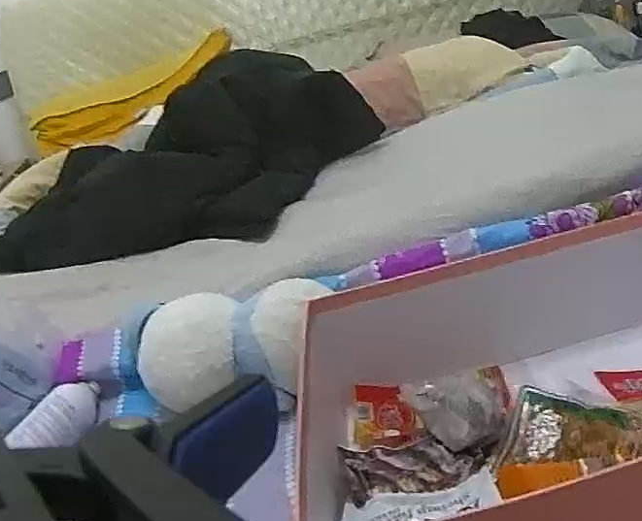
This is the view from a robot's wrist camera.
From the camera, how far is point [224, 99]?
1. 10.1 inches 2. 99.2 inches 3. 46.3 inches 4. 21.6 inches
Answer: 3
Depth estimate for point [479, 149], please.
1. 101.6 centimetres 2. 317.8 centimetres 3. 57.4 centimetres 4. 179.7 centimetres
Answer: 1
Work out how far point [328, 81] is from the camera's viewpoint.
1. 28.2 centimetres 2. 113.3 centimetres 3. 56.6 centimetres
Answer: 2
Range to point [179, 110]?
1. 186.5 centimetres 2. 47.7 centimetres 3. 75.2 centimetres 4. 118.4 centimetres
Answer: 4
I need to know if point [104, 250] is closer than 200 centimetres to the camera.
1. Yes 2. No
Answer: 1
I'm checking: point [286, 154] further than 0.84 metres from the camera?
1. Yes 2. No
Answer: 1
